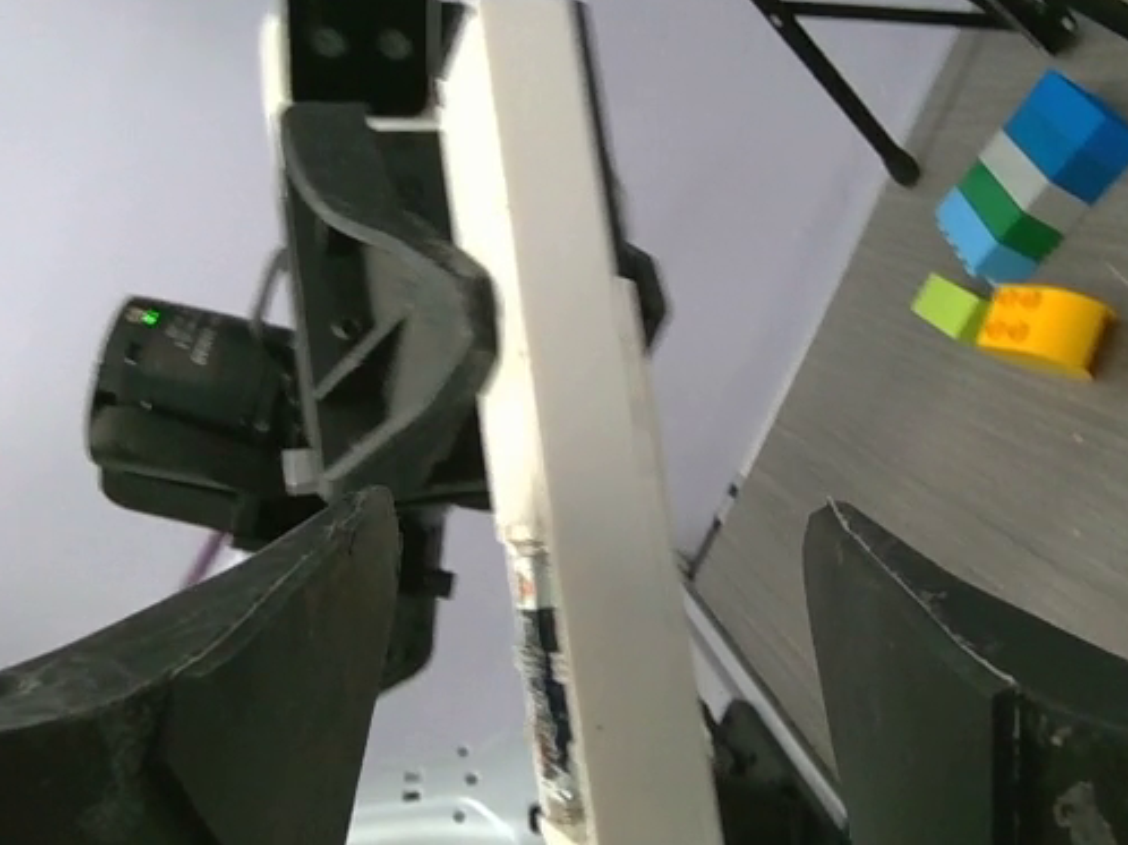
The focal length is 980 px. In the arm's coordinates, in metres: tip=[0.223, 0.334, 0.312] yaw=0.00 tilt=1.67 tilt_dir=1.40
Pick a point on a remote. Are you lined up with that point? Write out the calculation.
Remote: pixel (571, 424)
Where the gripper would land if lowered straight down: (599, 514)
Gap right in the picture ≈ 0.004 m
Gap up in the picture ≈ 0.013 m
Picture right, in the arm's axes = (cos(yaw), sin(yaw)) = (cos(0.00), sin(0.00)) = (1.000, 0.000)
Picture up, in the arm's axes = (-sin(yaw), cos(yaw)) = (0.000, 1.000)
Move = gap right × picture right + gap up × picture up = 0.004 × (1.000, 0.000) + 0.013 × (0.000, 1.000) = (0.004, 0.013) m
New position = tip + move = (0.223, 0.334) + (0.004, 0.013) = (0.227, 0.347) m
Distance to move = √(0.004² + 0.013²) = 0.014 m
Lined up (within 0.02 m)? 0.014 < 0.02, so yes
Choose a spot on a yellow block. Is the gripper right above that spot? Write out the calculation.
Yellow block: pixel (1047, 329)
Where the gripper would land if lowered straight down: (599, 514)
Gap right in the picture ≈ -0.032 m, ignoring height (the point only appears right of the landing spot because of the viewpoint)
Gap up in the picture ≈ 0.264 m
Picture right, in the arm's axes = (cos(yaw), sin(yaw)) = (cos(0.00), sin(0.00)) = (1.000, 0.000)
Picture up, in the arm's axes = (-sin(yaw), cos(yaw)) = (0.000, 1.000)
Move = gap right × picture right + gap up × picture up = -0.032 × (1.000, 0.000) + 0.264 × (0.000, 1.000) = (-0.032, 0.264) m
New position = tip + move = (0.223, 0.334) + (-0.032, 0.264) = (0.191, 0.598) m
Distance to move = √((-0.032)² + 0.264²) = 0.266 m
Lined up (within 0.02 m)? 0.266 ≥ 0.02, so no
